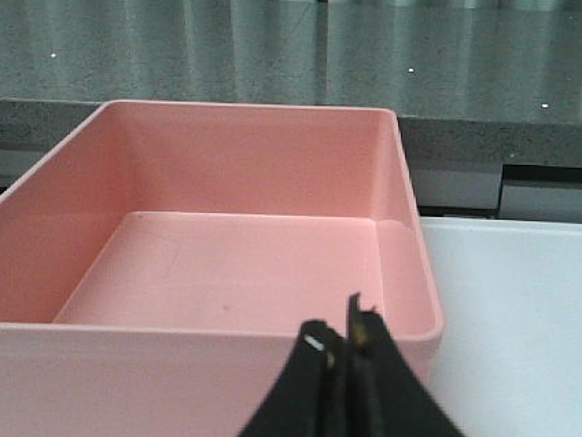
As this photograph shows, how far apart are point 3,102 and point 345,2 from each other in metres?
0.696

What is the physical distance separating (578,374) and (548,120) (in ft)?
0.776

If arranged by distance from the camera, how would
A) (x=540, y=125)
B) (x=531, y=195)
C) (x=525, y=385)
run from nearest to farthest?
(x=525, y=385) → (x=540, y=125) → (x=531, y=195)

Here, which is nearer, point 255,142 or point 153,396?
point 153,396

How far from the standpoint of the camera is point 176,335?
0.283 m

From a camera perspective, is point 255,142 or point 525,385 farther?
point 255,142

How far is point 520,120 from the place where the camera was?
0.564m

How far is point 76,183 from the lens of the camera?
49.3cm

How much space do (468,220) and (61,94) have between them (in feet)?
1.236

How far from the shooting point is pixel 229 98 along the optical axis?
1.994 ft

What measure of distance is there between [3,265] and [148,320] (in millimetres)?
101

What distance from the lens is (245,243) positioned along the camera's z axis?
0.551 metres

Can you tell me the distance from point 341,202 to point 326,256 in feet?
0.226

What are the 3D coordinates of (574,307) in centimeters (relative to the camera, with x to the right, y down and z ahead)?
(20.1, 6.3, 47.5)

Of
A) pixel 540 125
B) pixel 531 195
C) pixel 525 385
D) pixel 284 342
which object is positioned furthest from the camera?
pixel 531 195

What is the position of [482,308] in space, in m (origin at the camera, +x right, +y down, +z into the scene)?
(0.135, 0.063, 0.474)

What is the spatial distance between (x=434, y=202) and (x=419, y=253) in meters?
0.284

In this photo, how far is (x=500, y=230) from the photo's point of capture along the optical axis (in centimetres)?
58.0

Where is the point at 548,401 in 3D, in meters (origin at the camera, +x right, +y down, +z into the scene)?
(0.149, 0.106, 0.390)

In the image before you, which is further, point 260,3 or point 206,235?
point 260,3

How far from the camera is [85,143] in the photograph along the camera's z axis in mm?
510

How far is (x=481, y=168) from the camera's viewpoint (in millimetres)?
584

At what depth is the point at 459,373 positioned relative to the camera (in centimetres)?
41.3
